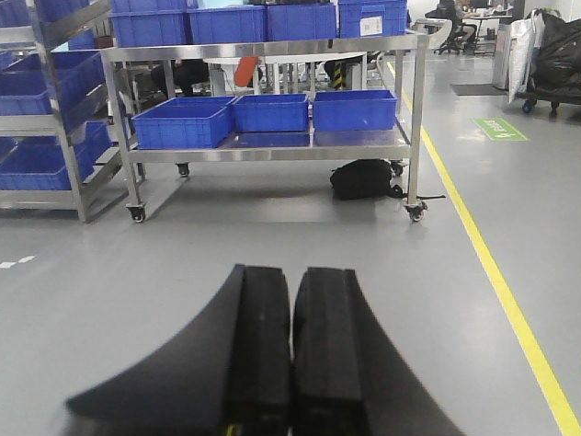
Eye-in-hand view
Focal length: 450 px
**Between point (119,43) and point (114,304), which is nearer the lens?**
point (114,304)

**Who's farther from the camera here, point (399,281) or point (553,372)?**
point (399,281)

**From the camera's point of view, which is nearer: point (87,165) or point (167,48)?**
point (167,48)

**Would you say point (361,153) lies more than 4 m from where the camera is? Yes or no?**
no

